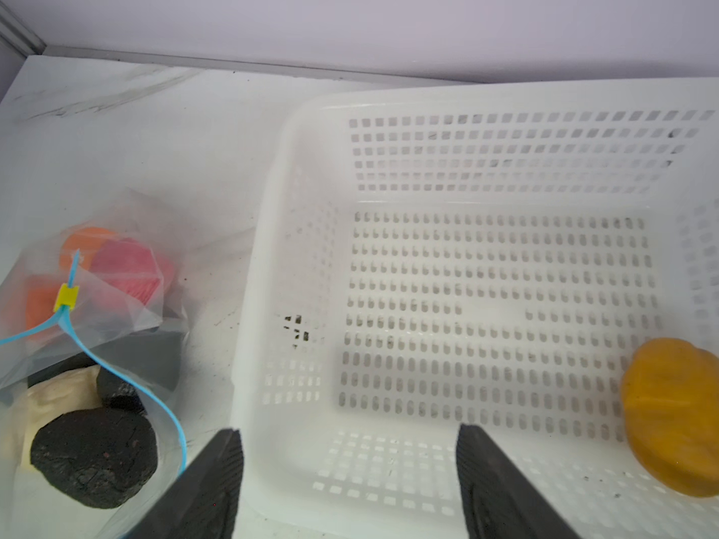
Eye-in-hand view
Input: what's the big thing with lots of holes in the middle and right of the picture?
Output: a white plastic basket
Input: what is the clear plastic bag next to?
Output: the white basket
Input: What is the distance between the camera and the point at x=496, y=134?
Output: 266 mm.
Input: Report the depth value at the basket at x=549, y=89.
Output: 235 mm.
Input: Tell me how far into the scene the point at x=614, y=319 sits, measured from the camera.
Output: 290 mm.
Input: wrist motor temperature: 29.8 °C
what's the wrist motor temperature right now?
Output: the wrist motor is at 29.8 °c.
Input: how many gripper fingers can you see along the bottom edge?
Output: two
